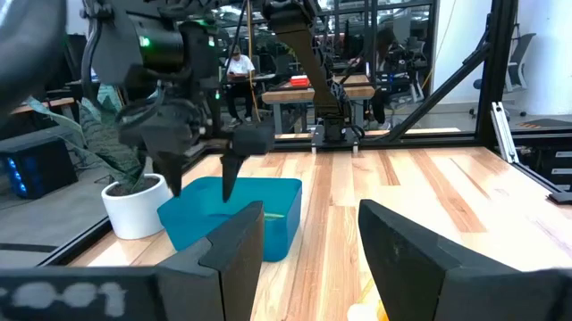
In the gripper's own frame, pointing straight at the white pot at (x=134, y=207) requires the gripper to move down.
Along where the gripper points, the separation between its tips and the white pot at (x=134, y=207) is 29 cm.
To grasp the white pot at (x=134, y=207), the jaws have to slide left.
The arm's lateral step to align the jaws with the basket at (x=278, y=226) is 2 cm to the left.
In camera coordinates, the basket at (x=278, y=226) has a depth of 35 cm.
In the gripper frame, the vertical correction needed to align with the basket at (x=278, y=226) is 14 cm down.
